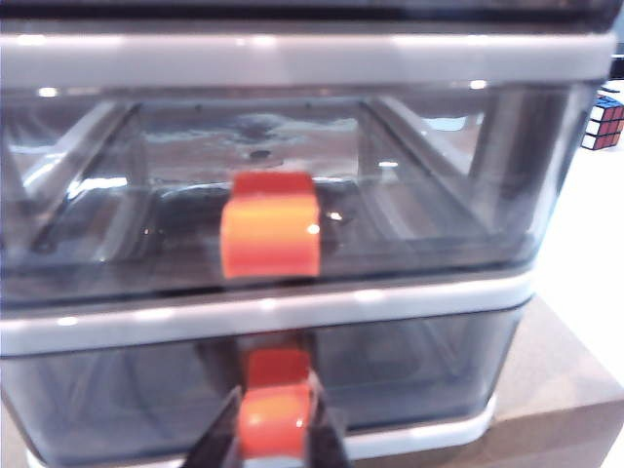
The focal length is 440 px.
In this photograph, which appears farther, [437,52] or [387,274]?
[387,274]

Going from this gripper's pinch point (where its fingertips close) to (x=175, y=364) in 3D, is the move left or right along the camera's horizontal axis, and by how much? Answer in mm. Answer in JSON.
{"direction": "left", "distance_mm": 22}

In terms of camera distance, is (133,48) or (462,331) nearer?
(133,48)

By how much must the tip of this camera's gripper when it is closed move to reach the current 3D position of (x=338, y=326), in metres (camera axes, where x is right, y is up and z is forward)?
(0.013, 0.018, 0.003)

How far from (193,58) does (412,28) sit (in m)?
0.04

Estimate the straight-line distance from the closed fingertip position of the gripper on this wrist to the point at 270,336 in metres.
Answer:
0.02

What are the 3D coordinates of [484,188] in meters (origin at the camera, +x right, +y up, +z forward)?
(0.034, 0.010, 0.093)

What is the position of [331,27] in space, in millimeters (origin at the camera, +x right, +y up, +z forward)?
(2, 32, 68)

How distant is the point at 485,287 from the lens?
0.10m

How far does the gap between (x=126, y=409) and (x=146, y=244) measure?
4.6cm

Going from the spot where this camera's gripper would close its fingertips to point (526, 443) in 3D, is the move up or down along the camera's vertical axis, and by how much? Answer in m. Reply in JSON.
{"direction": "down", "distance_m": 0.027}

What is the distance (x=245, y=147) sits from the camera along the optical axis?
0.08 meters

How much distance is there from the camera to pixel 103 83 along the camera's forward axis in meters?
0.06

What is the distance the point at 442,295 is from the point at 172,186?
0.06 metres

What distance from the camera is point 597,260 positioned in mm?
379

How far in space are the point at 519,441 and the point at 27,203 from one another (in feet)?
0.48

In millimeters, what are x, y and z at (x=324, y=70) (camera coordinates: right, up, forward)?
(1, 25, 69)

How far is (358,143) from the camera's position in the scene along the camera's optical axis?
0.263ft

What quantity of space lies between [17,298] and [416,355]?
3.50 inches

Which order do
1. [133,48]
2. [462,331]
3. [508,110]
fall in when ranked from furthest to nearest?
[462,331]
[508,110]
[133,48]

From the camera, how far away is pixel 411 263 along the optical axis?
0.322 feet

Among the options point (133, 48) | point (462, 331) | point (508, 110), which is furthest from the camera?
point (462, 331)

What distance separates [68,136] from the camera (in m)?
0.07

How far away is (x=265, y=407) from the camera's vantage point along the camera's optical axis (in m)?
0.08

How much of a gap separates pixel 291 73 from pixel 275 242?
2.6cm

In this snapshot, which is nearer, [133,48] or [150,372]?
[133,48]

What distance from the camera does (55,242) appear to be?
3.17 inches
